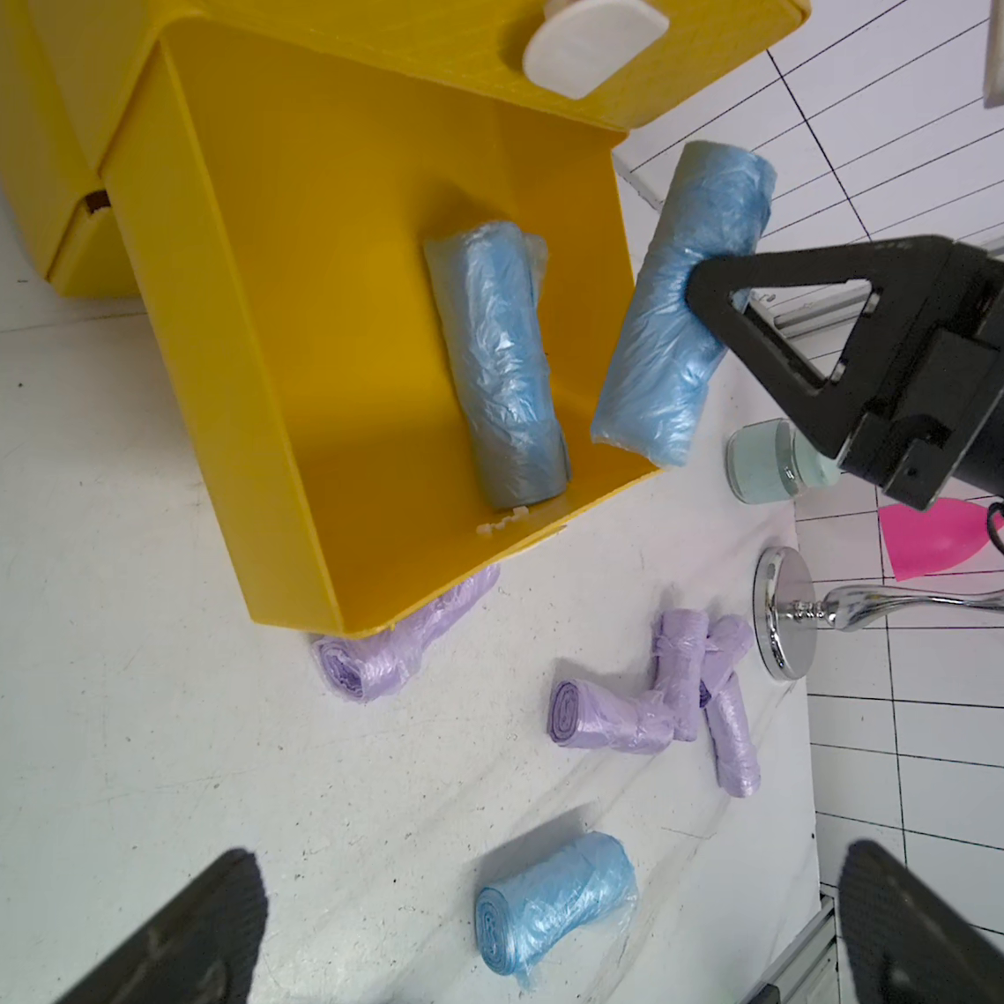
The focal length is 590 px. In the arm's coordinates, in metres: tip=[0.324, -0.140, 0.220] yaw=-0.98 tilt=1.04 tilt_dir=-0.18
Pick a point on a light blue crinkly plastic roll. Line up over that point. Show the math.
Light blue crinkly plastic roll: pixel (581, 883)
Spot straight below the gripper: (125, 748)
Gap right in the image: about 0.234 m
Gap up in the image: about -0.094 m
Image right, in the arm's axes = (cos(yaw), sin(yaw)) = (cos(-0.98), sin(-0.98)) = (0.557, -0.830)
Image up, in the arm's axes = (-sin(yaw), cos(yaw)) = (0.830, 0.557)
Move = gap right * image right + gap up * image up = 0.234 * (0.557, -0.830) + (-0.094) * (0.830, 0.557) = (0.052, -0.247) m
New position = tip + move = (0.324, -0.140) + (0.052, -0.247) = (0.376, -0.387) m
Length of the move = sqrt(0.052^2 + (-0.247)^2) = 0.252 m
Lined up to begin with (within 0.02 m)? 0.252 >= 0.02, so no
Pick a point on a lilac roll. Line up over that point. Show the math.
Lilac roll: pixel (680, 641)
Spot straight below the gripper: (125, 748)
Gap right in the image: about 0.369 m
Gap up in the image: about 0.040 m
Image right, in the arm's axes = (cos(yaw), sin(yaw)) = (cos(-0.98), sin(-0.98)) = (0.557, -0.830)
Image up, in the arm's axes = (-sin(yaw), cos(yaw)) = (0.830, 0.557)
Move = gap right * image right + gap up * image up = 0.369 * (0.557, -0.830) + 0.040 * (0.830, 0.557) = (0.239, -0.284) m
New position = tip + move = (0.324, -0.140) + (0.239, -0.284) = (0.563, -0.424) m
Length of the move = sqrt(0.239^2 + (-0.284)^2) = 0.371 m
Lined up to begin with (within 0.02 m)? 0.371 >= 0.02, so no
